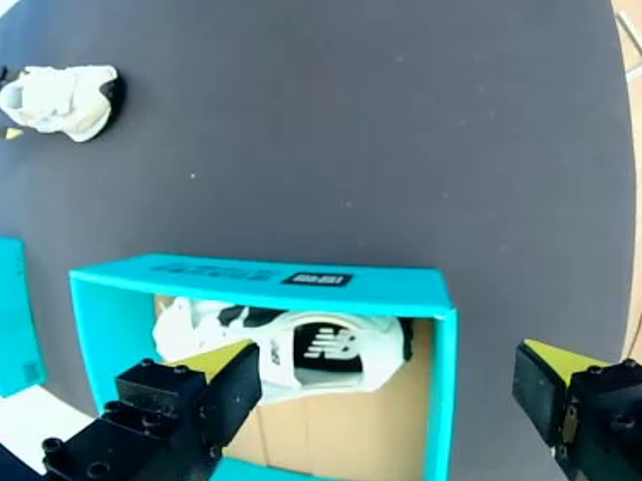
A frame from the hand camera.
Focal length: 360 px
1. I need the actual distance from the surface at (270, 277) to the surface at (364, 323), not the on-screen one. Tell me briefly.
Looks like 9.4 cm.
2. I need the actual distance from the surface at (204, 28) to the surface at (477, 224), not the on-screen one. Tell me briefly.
Looks like 42.0 cm.
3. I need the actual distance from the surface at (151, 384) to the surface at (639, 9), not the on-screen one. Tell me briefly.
Looks like 164.2 cm.
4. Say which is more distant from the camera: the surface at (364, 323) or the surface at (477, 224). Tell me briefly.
The surface at (477, 224) is deeper.
